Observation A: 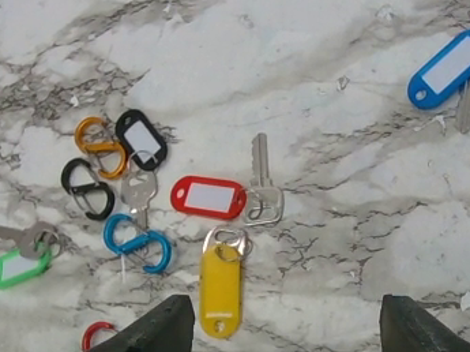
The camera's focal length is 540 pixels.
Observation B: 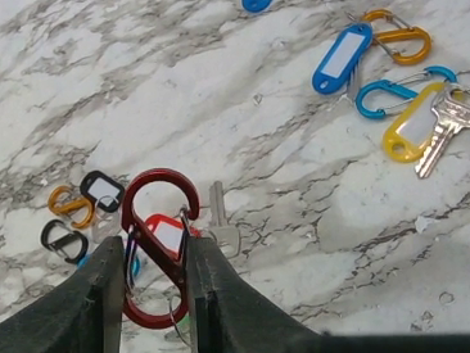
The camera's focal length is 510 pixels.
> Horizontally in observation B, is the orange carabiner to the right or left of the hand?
right
